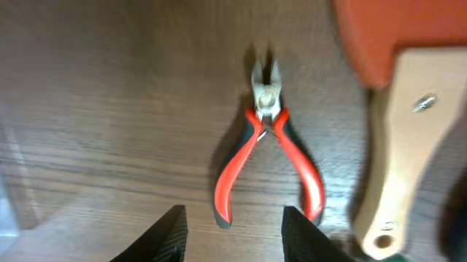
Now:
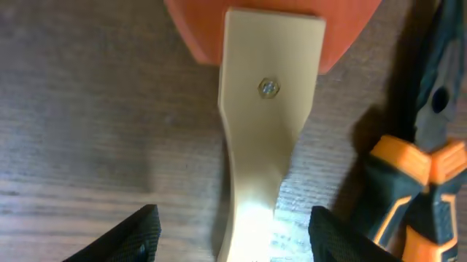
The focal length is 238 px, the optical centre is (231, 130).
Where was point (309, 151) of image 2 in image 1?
[439, 143]
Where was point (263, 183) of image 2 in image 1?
[407, 170]
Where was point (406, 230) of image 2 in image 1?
out of view
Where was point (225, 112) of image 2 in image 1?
[387, 121]
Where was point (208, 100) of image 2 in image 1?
[361, 108]
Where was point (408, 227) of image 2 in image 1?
out of view
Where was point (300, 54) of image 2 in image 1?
[454, 76]
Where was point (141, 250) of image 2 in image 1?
on the gripper
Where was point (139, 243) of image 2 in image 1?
on the gripper
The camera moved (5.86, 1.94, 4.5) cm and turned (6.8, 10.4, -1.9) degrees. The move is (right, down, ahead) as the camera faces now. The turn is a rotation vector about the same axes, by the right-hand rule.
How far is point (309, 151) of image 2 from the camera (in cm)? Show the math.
In image 1: (439, 143)
Lens distortion: small
Without the rotation = (439, 143) rotated by (-6.8, -10.4, 1.9) degrees = (374, 174)
Parallax in x = 374 - 309 = 65 px
Pixels from centre = 374 - 231 = 143 px
Depth = (focal length * move right - pixels from centre * move ahead) / parallax = (238 * 5.86 - 143 * 4.5) / 65 = (1394.68 - 643.5) / 65 = 751.18 / 65 = 11.6 cm
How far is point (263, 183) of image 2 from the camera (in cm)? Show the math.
In image 1: (407, 170)
Lens distortion: small
Without the rotation = (407, 170) rotated by (-6.8, -10.4, 1.9) degrees = (349, 199)
Parallax in x = 349 - 263 = 86 px
Pixels from centre = 349 - 231 = 118 px
Depth = (focal length * move right - pixels from centre * move ahead) / parallax = (238 * 5.86 - 118 * 4.5) / 86 = (1394.68 - 531) / 86 = 863.68 / 86 = 10.0 cm
